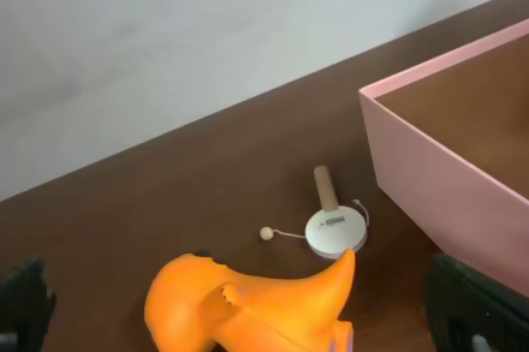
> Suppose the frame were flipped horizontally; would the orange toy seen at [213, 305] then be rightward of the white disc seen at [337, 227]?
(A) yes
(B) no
(A) yes
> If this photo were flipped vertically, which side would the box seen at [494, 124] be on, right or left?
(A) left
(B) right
(B) right
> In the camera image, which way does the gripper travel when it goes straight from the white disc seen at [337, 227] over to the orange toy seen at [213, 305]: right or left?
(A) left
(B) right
(A) left
